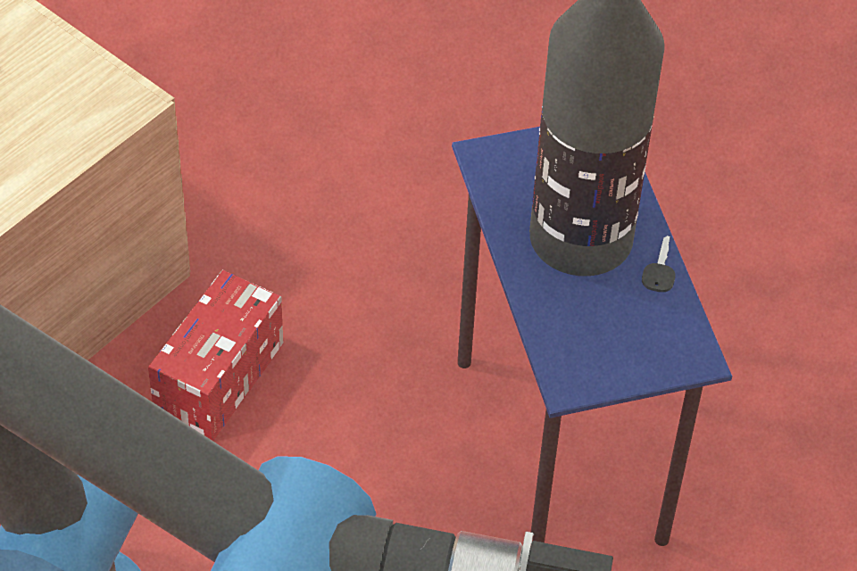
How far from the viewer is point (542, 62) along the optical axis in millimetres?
2391

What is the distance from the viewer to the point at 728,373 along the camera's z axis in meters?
1.779

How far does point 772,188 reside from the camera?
90.14 inches

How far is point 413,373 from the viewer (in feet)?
6.999

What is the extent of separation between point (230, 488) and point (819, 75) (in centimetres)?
103.5

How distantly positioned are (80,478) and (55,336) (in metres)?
0.278

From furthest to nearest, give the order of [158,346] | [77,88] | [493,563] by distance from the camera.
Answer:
[158,346] > [77,88] > [493,563]

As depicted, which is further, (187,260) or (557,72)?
(187,260)

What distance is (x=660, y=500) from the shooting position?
6.735ft

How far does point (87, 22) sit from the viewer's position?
94.78 inches

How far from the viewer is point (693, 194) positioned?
2.281m

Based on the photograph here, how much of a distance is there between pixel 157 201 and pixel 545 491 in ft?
1.549

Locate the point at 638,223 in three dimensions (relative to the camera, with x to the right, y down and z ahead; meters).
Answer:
(0.178, -0.053, 1.872)

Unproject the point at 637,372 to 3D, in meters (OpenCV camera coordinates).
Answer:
(0.168, 0.070, 1.777)

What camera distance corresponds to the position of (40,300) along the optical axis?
2005 millimetres

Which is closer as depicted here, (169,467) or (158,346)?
(169,467)

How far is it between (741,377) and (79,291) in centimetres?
64.0
